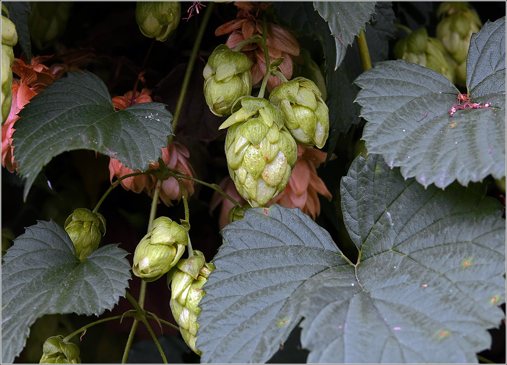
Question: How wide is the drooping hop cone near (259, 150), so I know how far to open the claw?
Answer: about 1.1 inches

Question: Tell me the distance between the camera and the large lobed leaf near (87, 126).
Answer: about 9.4 inches

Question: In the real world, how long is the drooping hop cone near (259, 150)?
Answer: about 1.6 inches

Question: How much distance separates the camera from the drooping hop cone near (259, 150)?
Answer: about 9.2 inches

